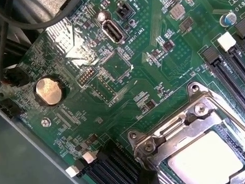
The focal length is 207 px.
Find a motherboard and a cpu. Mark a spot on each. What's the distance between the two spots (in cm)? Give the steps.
Motherboard: pixel (121, 69), depth ≈ 14.2 cm
Cpu: pixel (205, 162), depth ≈ 14.9 cm
Difference in the image plane ≈ 8.9 cm
Depth difference = 14.9 - 14.2 = 0.7 cm
Distance = √(difference in the image plane² + depth difference²) = √(8.9² + 0.7²) = 8.9 cm
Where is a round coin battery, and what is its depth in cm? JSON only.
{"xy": [48, 90], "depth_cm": 15.0}
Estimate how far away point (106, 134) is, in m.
0.162
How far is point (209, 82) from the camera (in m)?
0.136
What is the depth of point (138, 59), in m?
0.137
